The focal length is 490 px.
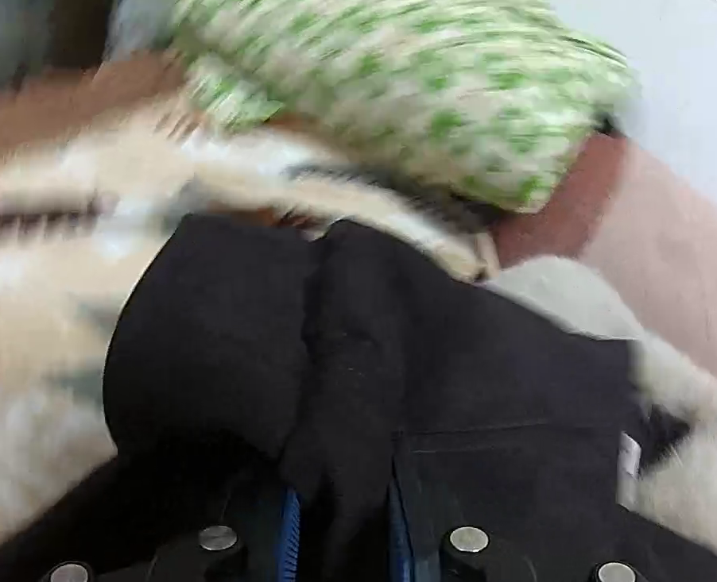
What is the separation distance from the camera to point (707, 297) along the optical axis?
0.443m

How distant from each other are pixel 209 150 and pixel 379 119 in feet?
0.581

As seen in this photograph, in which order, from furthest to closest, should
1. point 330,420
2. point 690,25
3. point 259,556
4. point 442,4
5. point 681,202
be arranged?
point 690,25, point 681,202, point 442,4, point 330,420, point 259,556

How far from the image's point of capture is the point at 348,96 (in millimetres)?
456

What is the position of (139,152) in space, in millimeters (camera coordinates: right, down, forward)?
(-216, -140, 440)

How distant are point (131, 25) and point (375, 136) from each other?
58.4 cm

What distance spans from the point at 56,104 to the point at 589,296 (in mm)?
559

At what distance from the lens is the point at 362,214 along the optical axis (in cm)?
46.6

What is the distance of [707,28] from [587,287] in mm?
577

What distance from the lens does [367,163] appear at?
527mm

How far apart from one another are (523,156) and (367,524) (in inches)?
14.48

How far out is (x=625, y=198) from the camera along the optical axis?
48.2cm

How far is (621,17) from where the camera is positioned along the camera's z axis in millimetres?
592

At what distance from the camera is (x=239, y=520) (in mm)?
81

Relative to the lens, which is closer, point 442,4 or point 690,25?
point 442,4

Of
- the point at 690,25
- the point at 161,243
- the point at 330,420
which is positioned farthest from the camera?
the point at 690,25

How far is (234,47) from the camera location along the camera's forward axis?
49.1 centimetres

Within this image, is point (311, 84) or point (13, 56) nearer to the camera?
point (311, 84)

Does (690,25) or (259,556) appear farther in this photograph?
(690,25)

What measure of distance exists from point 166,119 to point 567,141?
416mm

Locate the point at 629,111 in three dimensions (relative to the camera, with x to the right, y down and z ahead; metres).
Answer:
(0.426, -0.286, 0.646)

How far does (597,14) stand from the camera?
609 mm

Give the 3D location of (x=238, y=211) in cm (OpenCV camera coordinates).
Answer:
(-10.3, -6.9, 41.0)
